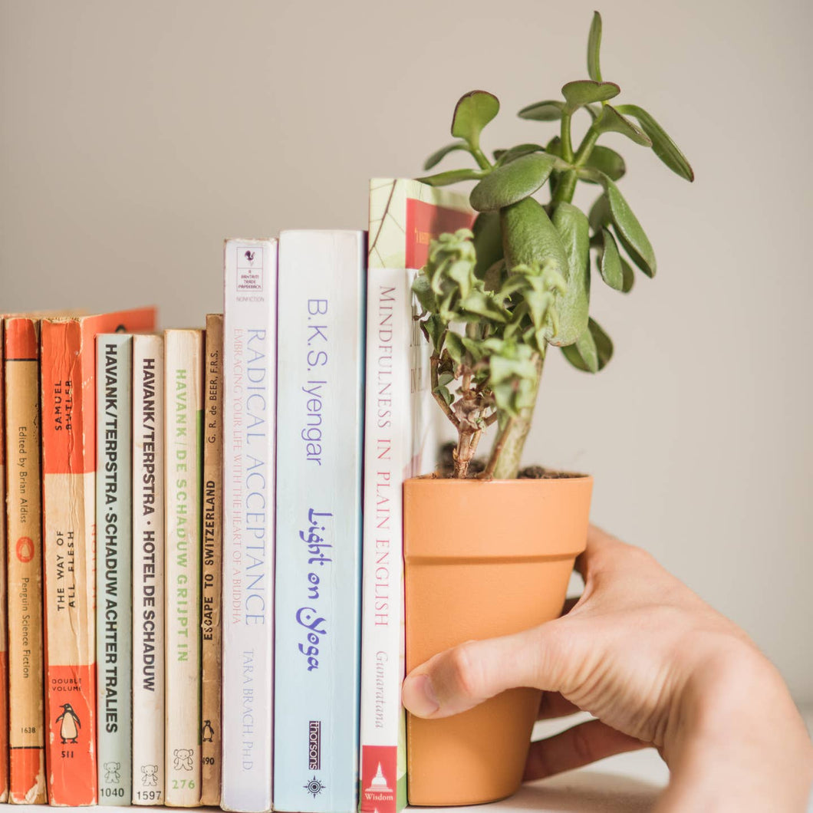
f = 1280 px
Input: Which is larger when measured along its greatest length, the terracotta plant pot or the white book at [181, 561]?
Output: That would be the white book.
Input: How long does the book spine at [213, 557] measure from end to end, in millimetres?
Output: Around 181 millimetres, longest side.
Input: What is the longest dimension of the light blue book at [112, 564], in millimetres?
Output: 176 millimetres or so.
Input: Give me a length estimate for the jade plant. Measure in millimetres.
Output: close to 178 millimetres
Input: What's the distance to the jade plant from the camera position, in millimetres?
Output: It's roughly 459 millimetres from the lens.
Input: what depth is the white book at [181, 561] at
Measure in millimetres.
Output: Estimated at 474 millimetres.
Input: What width must the gripper clear to close on the jade plant, in millimetres?
Output: My estimate is 86 millimetres.
Input: How far would I have to move to get from the jade plant at [531, 258] to the book spine at [213, 557] in a straight line, in millimetres?
Output: Somewhere around 161 millimetres.
